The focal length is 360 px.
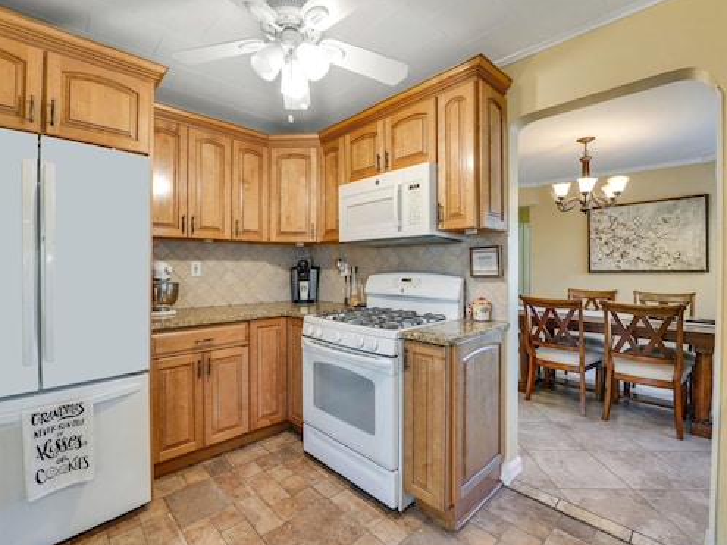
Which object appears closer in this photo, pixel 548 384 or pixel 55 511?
pixel 55 511

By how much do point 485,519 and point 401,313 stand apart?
1.18m

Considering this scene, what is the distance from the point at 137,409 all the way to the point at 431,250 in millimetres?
1948

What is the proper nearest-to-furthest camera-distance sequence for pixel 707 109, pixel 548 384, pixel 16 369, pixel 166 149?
1. pixel 16 369
2. pixel 166 149
3. pixel 707 109
4. pixel 548 384

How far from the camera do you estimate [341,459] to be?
2121 millimetres

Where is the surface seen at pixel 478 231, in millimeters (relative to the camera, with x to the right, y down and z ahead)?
(661, -245, 2138)

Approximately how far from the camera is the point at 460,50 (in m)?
2.03

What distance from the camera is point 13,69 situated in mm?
1438

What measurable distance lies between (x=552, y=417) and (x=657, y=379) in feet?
2.56

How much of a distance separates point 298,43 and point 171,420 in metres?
2.10

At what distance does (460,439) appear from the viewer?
1.76 m

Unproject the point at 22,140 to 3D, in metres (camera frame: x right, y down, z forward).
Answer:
(-1.41, -0.55, 1.44)

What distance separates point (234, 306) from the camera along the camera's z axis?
2958 mm

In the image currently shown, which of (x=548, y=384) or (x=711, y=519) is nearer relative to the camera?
(x=711, y=519)

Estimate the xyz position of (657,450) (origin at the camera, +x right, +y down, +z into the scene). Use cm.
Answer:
(195, 118, 255)

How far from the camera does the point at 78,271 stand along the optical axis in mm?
1566

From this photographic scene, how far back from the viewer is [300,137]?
9.28 ft

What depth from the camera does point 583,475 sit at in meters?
2.24

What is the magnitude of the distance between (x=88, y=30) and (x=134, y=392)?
185cm

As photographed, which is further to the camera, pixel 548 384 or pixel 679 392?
pixel 548 384

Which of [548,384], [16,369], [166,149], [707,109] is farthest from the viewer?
[548,384]

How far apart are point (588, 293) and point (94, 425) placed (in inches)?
184

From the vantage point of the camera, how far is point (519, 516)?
1.90 metres
